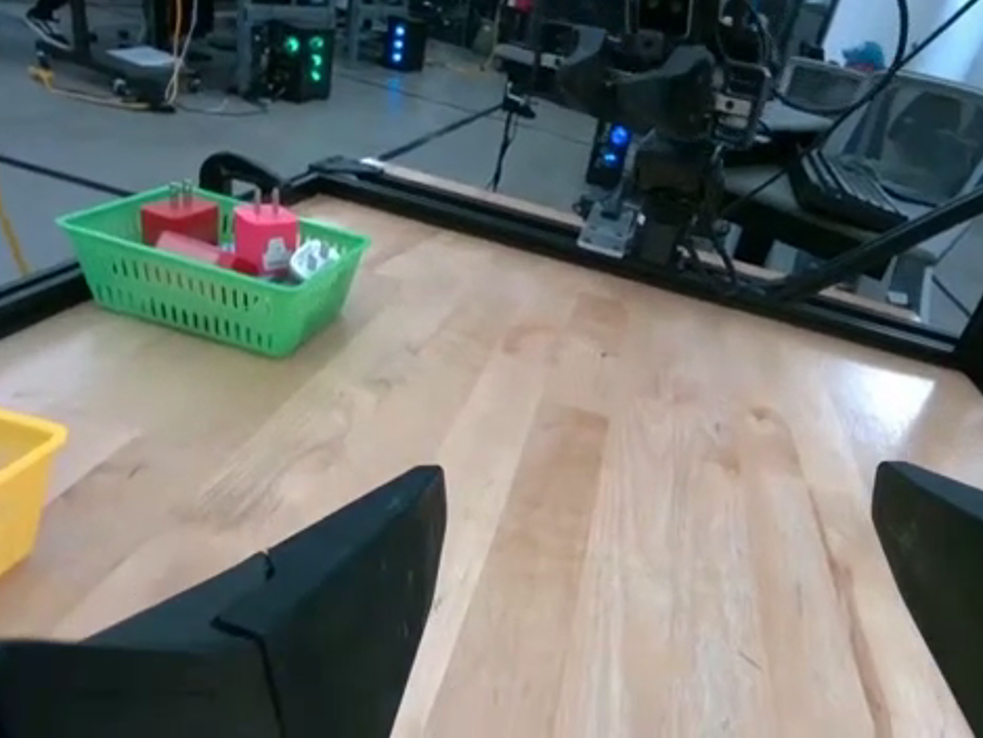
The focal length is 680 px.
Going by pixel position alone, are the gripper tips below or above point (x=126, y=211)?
below

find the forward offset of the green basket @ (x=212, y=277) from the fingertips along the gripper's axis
30.2 centimeters

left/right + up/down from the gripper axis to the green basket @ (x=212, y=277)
24.1 centimeters left, 3.2 centimeters down

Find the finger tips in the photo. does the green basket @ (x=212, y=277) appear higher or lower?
higher

